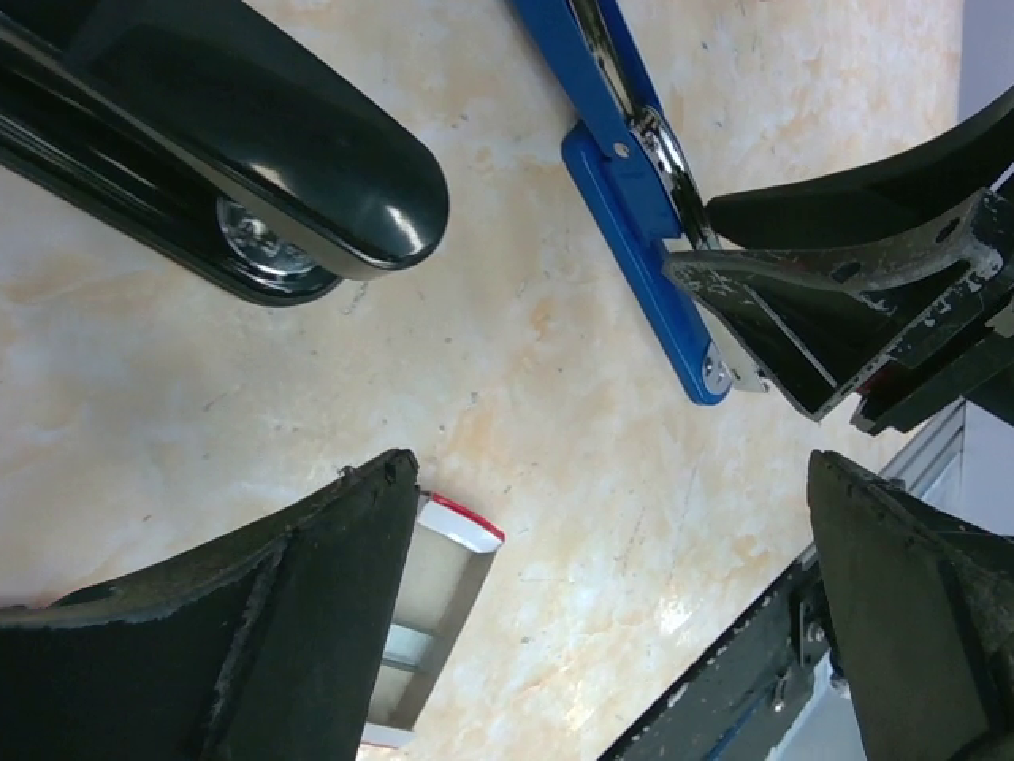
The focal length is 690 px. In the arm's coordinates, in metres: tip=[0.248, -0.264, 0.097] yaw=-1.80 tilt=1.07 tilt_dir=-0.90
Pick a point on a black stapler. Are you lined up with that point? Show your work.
Black stapler: at (157, 107)
Where the gripper would land if lowered straight down: (394, 422)
Error right in the picture ≈ -0.075 m
Error up in the picture ≈ 0.066 m
Picture right, in the arm's axes = (cos(yaw), sin(yaw)) = (cos(-1.80), sin(-1.80)) = (-0.227, -0.974)
Picture up, in the arm's axes = (-sin(yaw), cos(yaw)) = (0.974, -0.227)
Move = error right · picture right + error up · picture up = -0.075 · (-0.227, -0.974) + 0.066 · (0.974, -0.227) = (0.081, 0.058) m
New position = tip + move = (0.248, -0.264) + (0.081, 0.058) = (0.329, -0.206) m
Length of the move = √(0.081² + 0.058²) = 0.100 m
Lined up (within 0.02 m)? 0.100 ≥ 0.02, so no
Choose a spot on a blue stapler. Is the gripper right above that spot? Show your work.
Blue stapler: at (625, 159)
Where the gripper would land if lowered straight down: (394, 422)
Error right in the picture ≈ 0.078 m
Error up in the picture ≈ 0.086 m
Picture right, in the arm's axes = (cos(yaw), sin(yaw)) = (cos(-1.80), sin(-1.80)) = (-0.227, -0.974)
Picture up, in the arm's axes = (-sin(yaw), cos(yaw)) = (0.974, -0.227)
Move = error right · picture right + error up · picture up = 0.078 · (-0.227, -0.974) + 0.086 · (0.974, -0.227) = (0.066, -0.095) m
New position = tip + move = (0.248, -0.264) + (0.066, -0.095) = (0.314, -0.359) m
Length of the move = √(0.066² + (-0.095)²) = 0.116 m
Lined up (within 0.02 m)? 0.116 ≥ 0.02, so no
